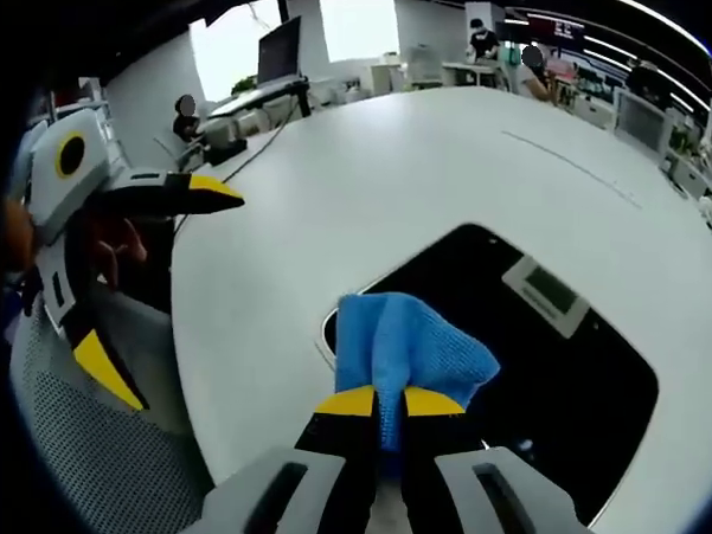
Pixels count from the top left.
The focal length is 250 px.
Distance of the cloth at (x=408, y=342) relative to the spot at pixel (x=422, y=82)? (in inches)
approx. 143.1 inches
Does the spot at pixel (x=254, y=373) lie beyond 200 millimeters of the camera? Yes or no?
no
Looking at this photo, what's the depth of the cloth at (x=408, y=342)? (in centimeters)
approx. 11.4 centimeters
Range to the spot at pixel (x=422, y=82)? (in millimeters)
approx. 2598 millimeters
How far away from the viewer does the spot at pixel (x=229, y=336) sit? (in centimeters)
approx. 17.2 centimeters
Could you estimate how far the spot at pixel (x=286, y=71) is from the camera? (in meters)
approx. 0.595 meters
